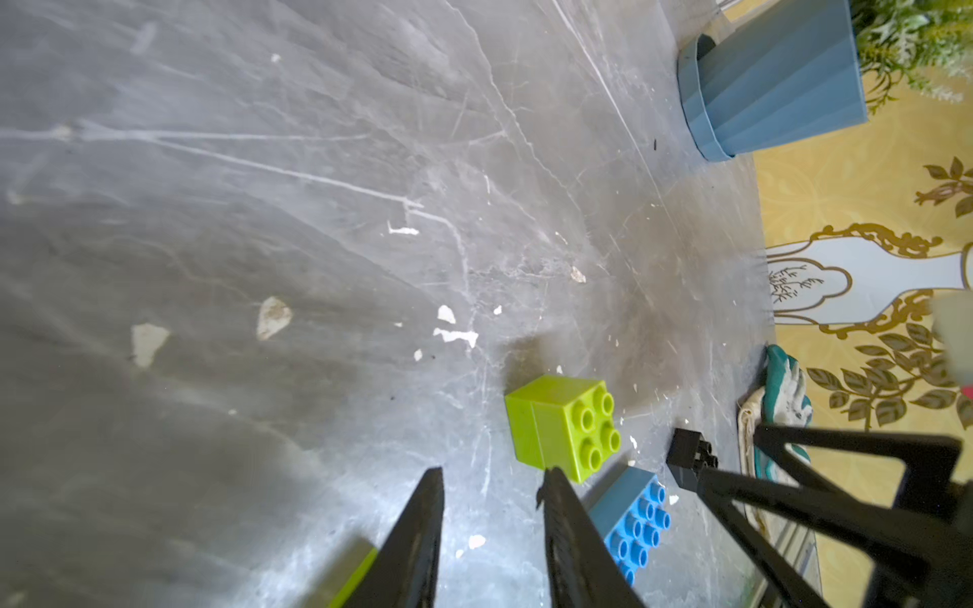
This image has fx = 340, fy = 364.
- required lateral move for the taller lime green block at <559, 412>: right
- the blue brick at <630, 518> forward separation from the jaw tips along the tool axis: 2.2 inches
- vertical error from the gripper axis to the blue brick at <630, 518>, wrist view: down: 4.1 inches
